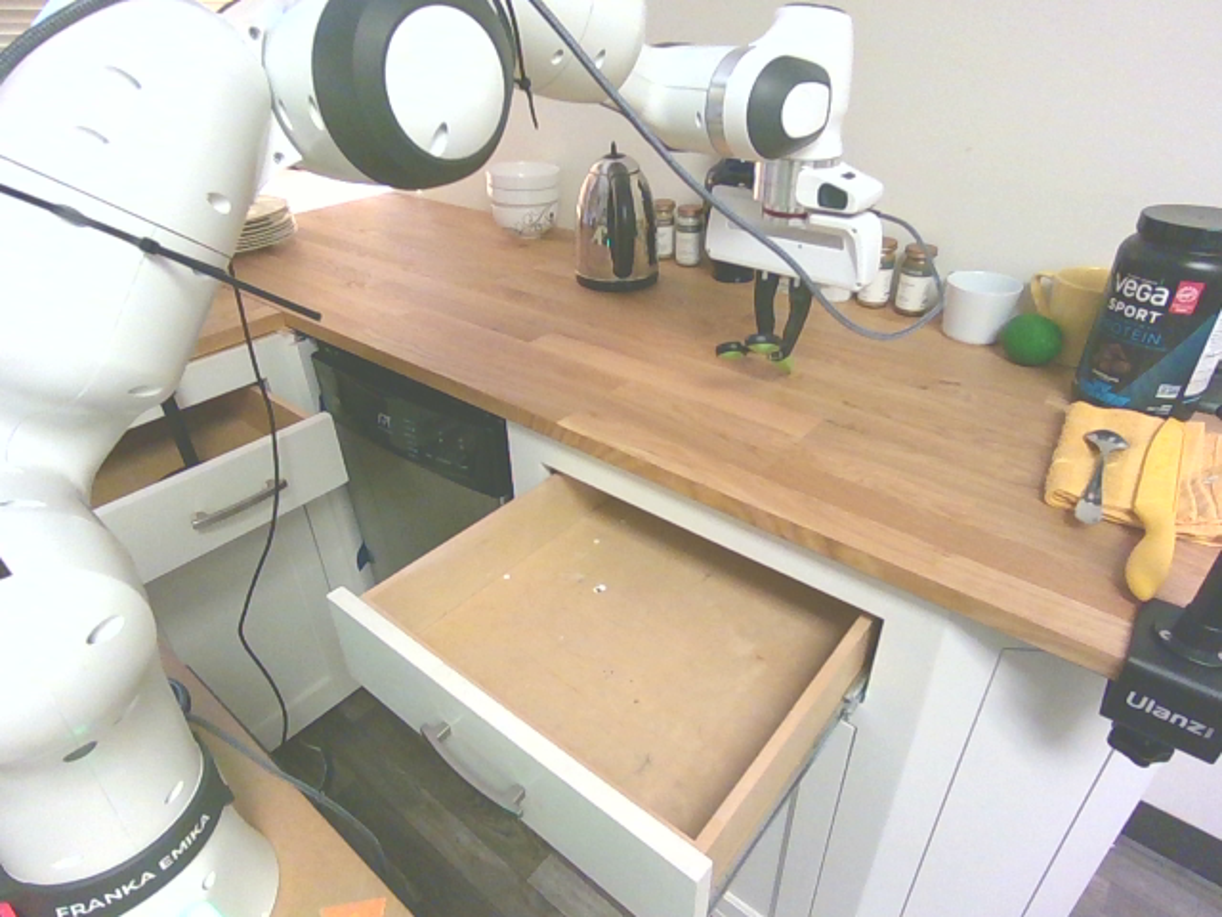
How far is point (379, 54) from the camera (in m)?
0.33
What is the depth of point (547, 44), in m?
0.45
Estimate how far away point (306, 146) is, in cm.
39.0
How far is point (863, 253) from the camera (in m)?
0.73
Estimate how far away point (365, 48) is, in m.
0.33
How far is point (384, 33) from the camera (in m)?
0.33
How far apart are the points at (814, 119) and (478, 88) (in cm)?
40.7
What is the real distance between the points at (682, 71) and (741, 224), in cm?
19.0
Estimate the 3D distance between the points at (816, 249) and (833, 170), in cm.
7.7
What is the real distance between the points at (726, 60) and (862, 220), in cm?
20.0
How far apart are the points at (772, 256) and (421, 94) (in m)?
0.53
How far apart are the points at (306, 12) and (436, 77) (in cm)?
7.2
